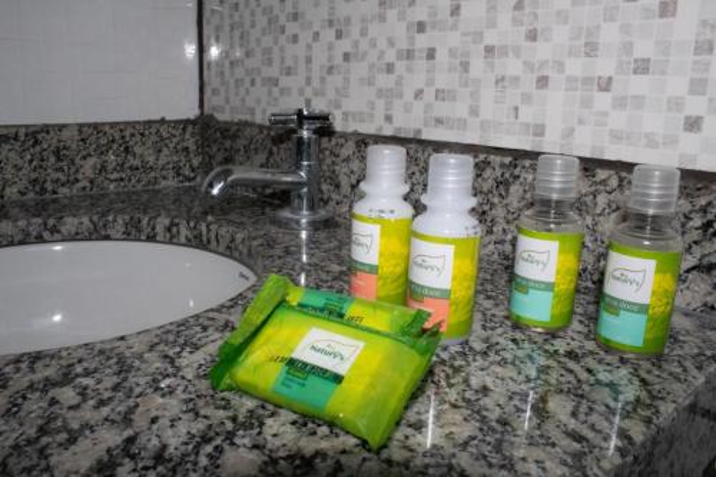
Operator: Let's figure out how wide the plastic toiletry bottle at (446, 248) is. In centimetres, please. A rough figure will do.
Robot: 3cm
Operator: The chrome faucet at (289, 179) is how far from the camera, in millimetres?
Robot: 589mm
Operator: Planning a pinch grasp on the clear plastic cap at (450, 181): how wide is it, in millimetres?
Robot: 21mm
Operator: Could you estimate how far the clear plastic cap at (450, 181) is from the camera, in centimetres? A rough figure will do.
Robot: 39cm
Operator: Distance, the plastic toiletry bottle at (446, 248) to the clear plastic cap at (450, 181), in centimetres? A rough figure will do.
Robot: 3cm
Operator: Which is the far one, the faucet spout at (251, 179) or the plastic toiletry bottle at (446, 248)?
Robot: The faucet spout
